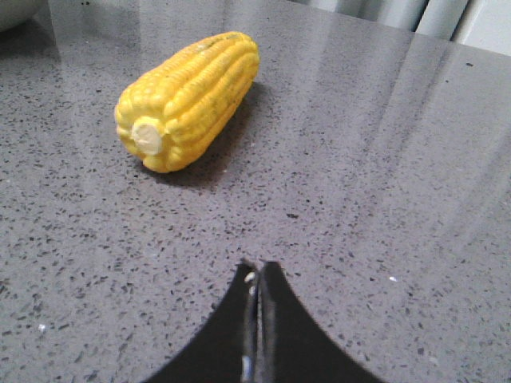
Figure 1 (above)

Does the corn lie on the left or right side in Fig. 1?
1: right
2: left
2

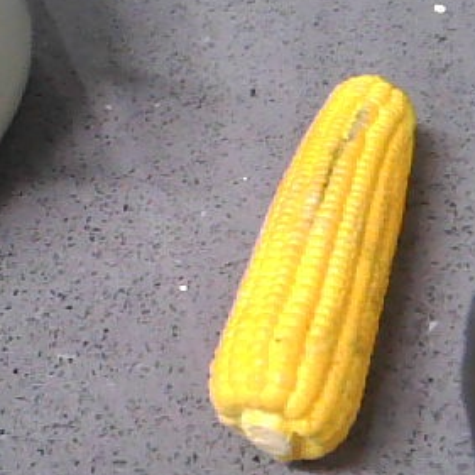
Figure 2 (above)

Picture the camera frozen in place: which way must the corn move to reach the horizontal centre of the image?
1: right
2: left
2

